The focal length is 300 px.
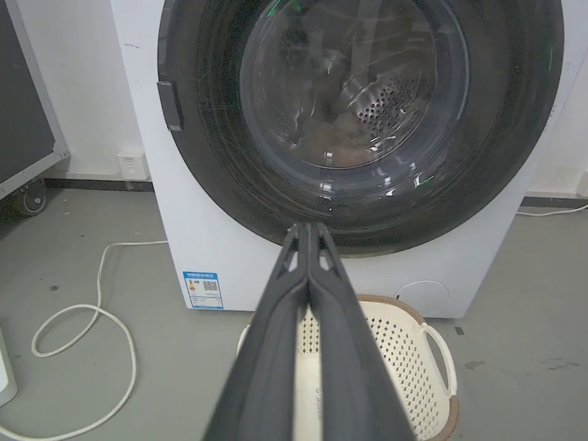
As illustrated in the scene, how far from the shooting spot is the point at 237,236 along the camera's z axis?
550 millimetres

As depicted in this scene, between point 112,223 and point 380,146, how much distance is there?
0.913 m

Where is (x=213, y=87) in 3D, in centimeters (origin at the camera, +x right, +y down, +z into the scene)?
(-10.6, -17.6, 39.6)

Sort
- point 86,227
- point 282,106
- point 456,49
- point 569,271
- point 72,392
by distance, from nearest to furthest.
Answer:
1. point 456,49
2. point 282,106
3. point 72,392
4. point 569,271
5. point 86,227

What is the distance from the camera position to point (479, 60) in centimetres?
34.5

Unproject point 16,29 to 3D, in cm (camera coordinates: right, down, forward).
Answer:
(-80.4, -55.5, 84.7)

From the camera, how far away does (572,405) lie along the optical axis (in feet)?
1.685

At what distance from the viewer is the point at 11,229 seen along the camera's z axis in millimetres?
980

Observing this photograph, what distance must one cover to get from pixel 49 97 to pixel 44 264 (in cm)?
56.2

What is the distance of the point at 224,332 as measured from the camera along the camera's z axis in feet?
2.164

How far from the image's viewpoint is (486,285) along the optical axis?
766mm

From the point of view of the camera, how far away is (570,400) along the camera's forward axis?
52.0 cm

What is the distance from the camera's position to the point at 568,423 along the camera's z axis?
19.25 inches

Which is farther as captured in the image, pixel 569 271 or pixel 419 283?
pixel 569 271

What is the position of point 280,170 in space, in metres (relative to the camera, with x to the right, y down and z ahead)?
(-0.022, -0.081, 0.488)

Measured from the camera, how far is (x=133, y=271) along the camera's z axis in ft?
2.689

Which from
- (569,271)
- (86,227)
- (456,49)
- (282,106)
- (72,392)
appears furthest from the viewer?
(86,227)

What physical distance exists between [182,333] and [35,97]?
0.899m

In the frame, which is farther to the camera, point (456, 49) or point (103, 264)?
point (103, 264)

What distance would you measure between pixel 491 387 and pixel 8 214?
1498mm

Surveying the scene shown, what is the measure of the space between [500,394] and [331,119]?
1.971 ft

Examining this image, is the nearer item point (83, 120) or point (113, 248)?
point (113, 248)

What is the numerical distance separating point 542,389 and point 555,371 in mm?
62
